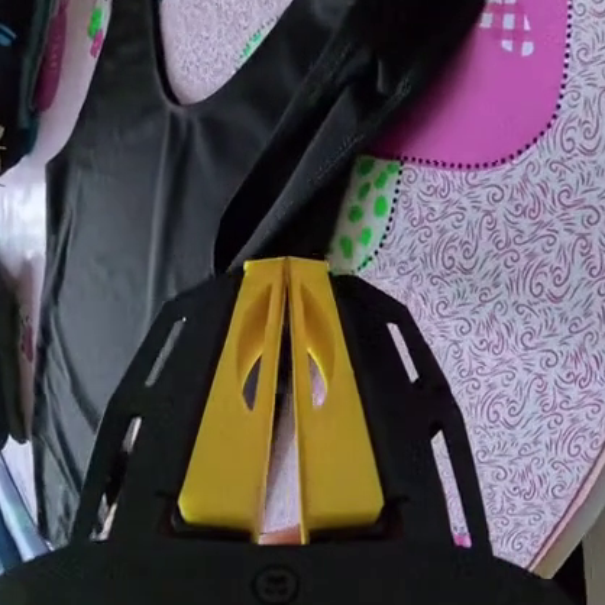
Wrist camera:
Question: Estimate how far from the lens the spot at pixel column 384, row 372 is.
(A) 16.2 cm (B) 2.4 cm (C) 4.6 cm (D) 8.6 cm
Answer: D

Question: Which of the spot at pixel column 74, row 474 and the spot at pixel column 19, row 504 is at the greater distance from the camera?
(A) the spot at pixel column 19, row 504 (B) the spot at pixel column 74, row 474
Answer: A

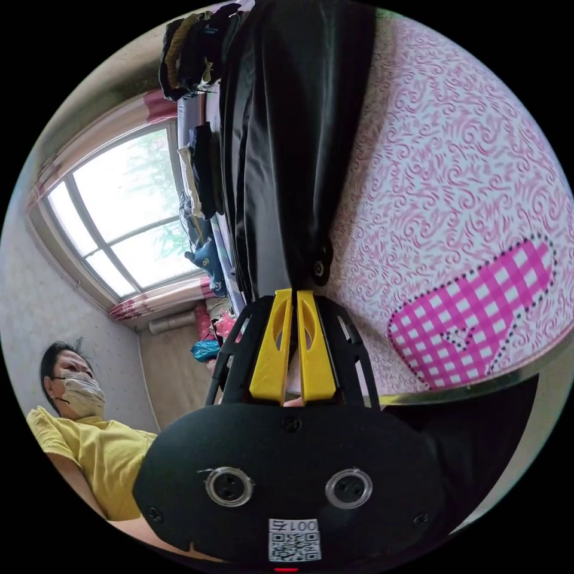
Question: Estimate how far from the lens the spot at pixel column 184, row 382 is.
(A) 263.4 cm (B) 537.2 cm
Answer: A

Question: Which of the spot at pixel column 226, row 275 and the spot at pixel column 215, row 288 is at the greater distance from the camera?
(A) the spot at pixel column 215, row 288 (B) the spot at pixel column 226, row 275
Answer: A

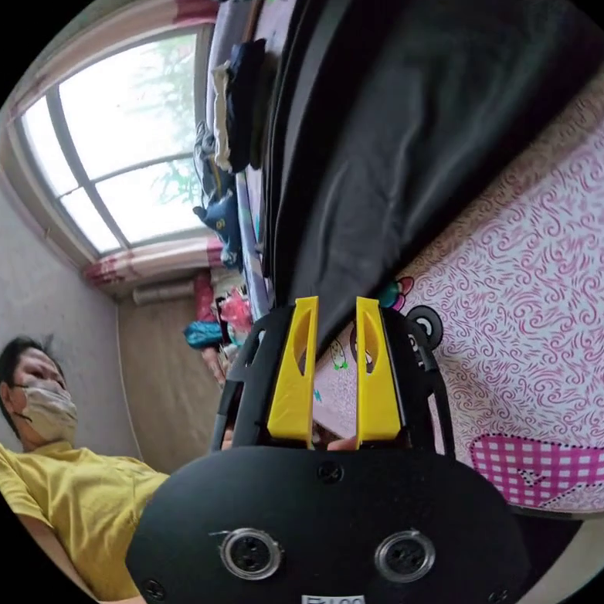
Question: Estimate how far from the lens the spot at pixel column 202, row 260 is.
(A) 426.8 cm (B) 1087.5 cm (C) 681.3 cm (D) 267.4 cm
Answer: D

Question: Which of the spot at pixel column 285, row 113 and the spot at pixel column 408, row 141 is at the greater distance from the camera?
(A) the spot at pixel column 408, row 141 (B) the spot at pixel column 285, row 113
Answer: B

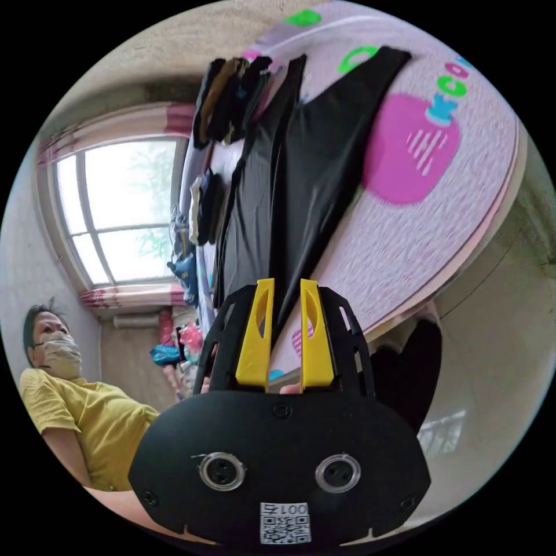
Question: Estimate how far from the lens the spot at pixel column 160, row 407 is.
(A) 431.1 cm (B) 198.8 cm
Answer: B

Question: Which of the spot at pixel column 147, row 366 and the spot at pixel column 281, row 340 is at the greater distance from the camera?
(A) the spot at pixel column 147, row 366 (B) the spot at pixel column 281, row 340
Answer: A

